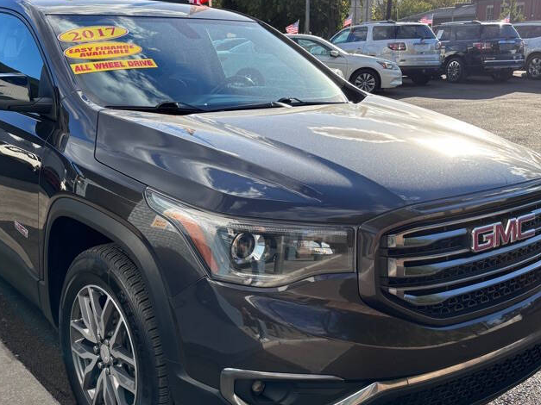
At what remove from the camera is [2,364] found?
11.4 feet

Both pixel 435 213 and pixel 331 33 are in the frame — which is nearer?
pixel 435 213

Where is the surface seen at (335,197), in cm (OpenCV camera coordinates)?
(20, -1, 229)

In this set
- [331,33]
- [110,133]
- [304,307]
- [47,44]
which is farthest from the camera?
[331,33]

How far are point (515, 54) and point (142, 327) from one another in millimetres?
20868

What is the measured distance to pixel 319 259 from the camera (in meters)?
2.22

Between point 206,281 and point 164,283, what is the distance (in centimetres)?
19

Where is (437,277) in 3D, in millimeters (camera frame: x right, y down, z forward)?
(531, 240, 2350)

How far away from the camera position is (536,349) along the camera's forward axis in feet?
9.29

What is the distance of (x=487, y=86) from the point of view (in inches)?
811

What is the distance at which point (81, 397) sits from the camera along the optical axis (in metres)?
2.95

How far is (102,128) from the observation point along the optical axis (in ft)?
9.16

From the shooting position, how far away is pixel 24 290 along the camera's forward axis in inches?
135

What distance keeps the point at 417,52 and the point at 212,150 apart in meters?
18.5

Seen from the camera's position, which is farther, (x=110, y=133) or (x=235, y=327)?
(x=110, y=133)

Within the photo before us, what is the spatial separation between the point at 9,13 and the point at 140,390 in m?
2.22

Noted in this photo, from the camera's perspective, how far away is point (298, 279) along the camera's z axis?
7.23 ft

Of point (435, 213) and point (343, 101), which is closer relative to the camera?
point (435, 213)

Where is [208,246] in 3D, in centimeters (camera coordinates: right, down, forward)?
(-20, 14, 225)

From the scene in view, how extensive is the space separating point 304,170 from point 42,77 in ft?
4.79

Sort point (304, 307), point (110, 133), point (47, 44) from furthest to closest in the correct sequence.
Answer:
1. point (47, 44)
2. point (110, 133)
3. point (304, 307)

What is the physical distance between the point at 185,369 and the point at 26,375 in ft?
4.66

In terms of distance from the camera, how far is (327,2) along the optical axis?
56.2 m
